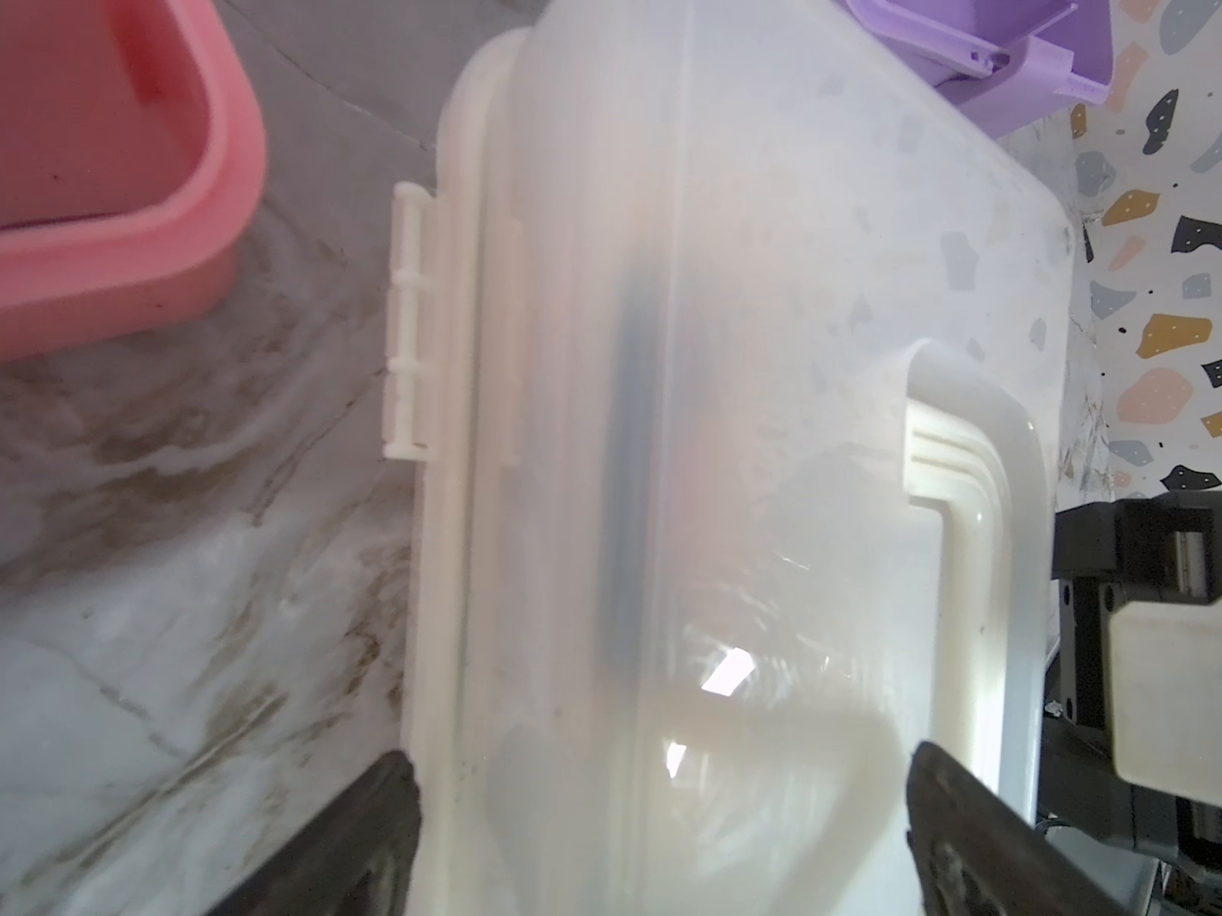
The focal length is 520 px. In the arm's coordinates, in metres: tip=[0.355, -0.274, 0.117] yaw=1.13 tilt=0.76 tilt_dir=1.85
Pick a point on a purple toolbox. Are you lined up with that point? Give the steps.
Purple toolbox: pixel (972, 48)
Where the gripper would land if lowered straight down: (663, 770)
Gap right in the picture ≈ 0.167 m
Gap up in the picture ≈ 0.210 m
Picture right, in the arm's axes = (cos(yaw), sin(yaw)) = (cos(1.13), sin(1.13)) = (0.427, 0.904)
Picture up, in the arm's axes = (-sin(yaw), cos(yaw)) = (-0.904, 0.427)
Move = gap right * picture right + gap up * picture up = 0.167 * (0.427, 0.904) + 0.210 * (-0.904, 0.427) = (-0.119, 0.241) m
New position = tip + move = (0.355, -0.274) + (-0.119, 0.241) = (0.236, -0.033) m
Length of the move = sqrt((-0.119)^2 + 0.241^2) = 0.269 m
Lined up (within 0.02 m)? 0.269 >= 0.02, so no
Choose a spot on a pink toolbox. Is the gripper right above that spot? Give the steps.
Pink toolbox: pixel (93, 239)
Where the gripper would land if lowered straight down: (663, 770)
Gap right in the picture ≈ -0.078 m
Gap up in the picture ≈ 0.084 m
Picture right, in the arm's axes = (cos(yaw), sin(yaw)) = (cos(1.13), sin(1.13)) = (0.427, 0.904)
Picture up, in the arm's axes = (-sin(yaw), cos(yaw)) = (-0.904, 0.427)
Move = gap right * picture right + gap up * picture up = -0.078 * (0.427, 0.904) + 0.084 * (-0.904, 0.427) = (-0.109, -0.035) m
New position = tip + move = (0.355, -0.274) + (-0.109, -0.035) = (0.246, -0.309) m
Length of the move = sqrt((-0.109)^2 + (-0.035)^2) = 0.114 m
Lined up (within 0.02 m)? 0.114 >= 0.02, so no
